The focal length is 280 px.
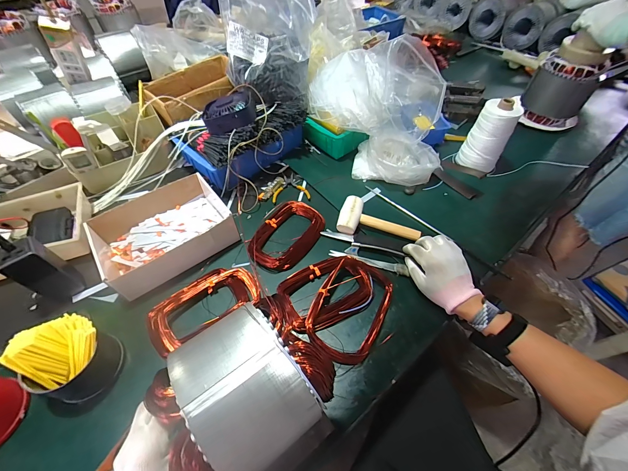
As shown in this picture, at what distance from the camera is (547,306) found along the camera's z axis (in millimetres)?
941

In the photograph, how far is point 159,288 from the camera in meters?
0.548

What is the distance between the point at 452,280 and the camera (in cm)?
49.3

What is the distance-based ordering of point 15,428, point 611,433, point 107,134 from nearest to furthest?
point 611,433 < point 15,428 < point 107,134

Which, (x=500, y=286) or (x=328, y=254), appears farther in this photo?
(x=500, y=286)

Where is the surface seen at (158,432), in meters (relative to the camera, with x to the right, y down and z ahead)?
(-0.160, 0.203, 0.288)

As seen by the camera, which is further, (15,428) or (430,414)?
(430,414)

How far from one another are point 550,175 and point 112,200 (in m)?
1.179

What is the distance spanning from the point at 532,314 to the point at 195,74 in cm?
137.4

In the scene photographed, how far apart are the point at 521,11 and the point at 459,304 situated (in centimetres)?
159.1

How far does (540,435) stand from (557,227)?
0.782 m

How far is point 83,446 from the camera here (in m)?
0.402

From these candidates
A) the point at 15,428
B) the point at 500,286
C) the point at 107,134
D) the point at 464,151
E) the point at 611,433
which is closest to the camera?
the point at 611,433

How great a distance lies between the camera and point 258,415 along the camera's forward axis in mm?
258

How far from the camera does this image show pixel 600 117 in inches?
39.63

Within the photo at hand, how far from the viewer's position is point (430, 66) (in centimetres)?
59.9

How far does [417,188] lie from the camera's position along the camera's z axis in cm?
71.4

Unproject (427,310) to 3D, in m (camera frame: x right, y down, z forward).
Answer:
(0.212, 0.141, 0.522)

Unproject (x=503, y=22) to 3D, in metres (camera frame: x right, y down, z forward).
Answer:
(0.933, -1.051, 1.374)

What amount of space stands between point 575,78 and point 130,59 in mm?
1429

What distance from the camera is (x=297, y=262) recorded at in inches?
22.83

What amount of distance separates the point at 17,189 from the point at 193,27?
93.9cm

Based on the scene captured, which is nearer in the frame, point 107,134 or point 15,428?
point 15,428
